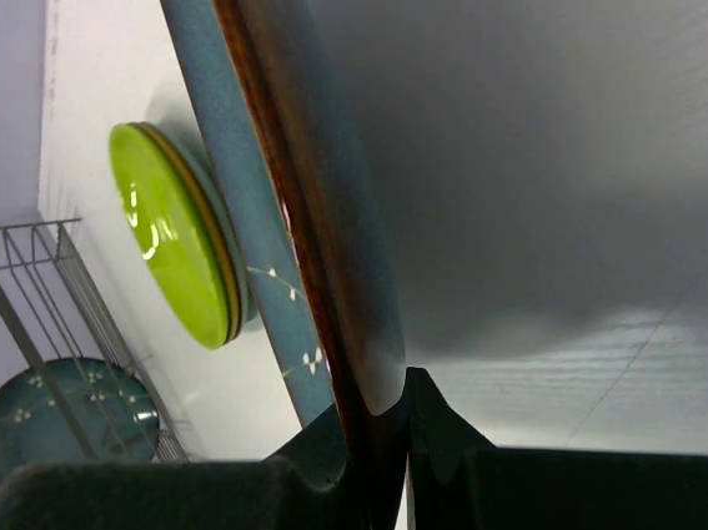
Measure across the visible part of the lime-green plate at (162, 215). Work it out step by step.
Actual size ≈ 13.9 cm
Opposite edges: (123, 125), (218, 345)
Size in the image = √((218 - 123)² + (345 - 125)²) = 240 px
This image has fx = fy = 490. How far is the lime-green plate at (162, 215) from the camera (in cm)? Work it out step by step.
Depth = focal length × actual size / size in the image = 490 × 13.9 / 240 = 28.4 cm
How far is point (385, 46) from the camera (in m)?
0.161
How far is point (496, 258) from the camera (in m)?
0.164
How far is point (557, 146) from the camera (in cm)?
13.3
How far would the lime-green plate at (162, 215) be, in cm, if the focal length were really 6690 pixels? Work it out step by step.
Depth = focal length × actual size / size in the image = 6690 × 13.9 / 240 = 387.5 cm
